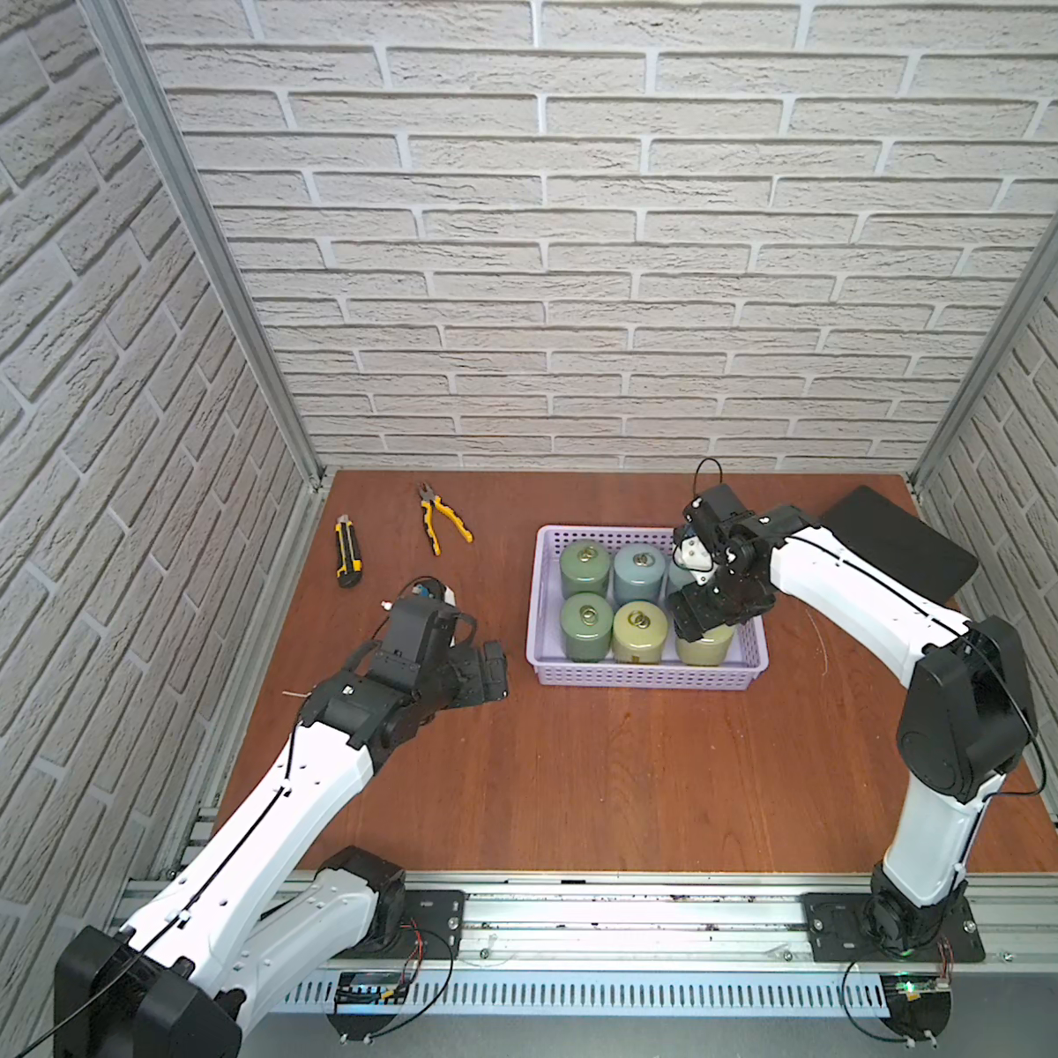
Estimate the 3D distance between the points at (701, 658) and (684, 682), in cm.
4.3
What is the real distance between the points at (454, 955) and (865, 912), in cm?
48.4
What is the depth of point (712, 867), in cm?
80.6
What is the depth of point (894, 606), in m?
0.548
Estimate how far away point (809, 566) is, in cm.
60.4
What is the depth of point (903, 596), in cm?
54.8
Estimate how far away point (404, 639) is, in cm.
59.7
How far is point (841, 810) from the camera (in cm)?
84.8
